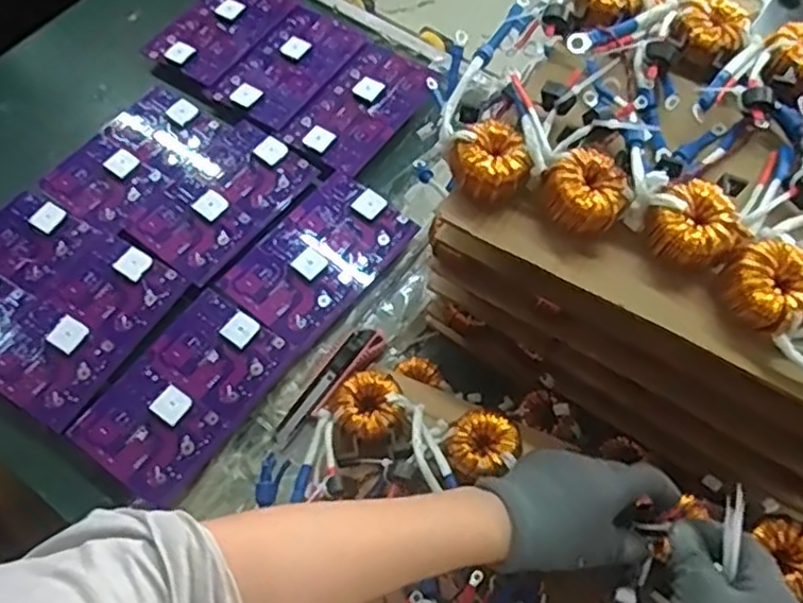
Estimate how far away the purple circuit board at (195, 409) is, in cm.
69.9
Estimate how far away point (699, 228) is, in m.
0.491
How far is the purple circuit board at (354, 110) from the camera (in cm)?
87.8
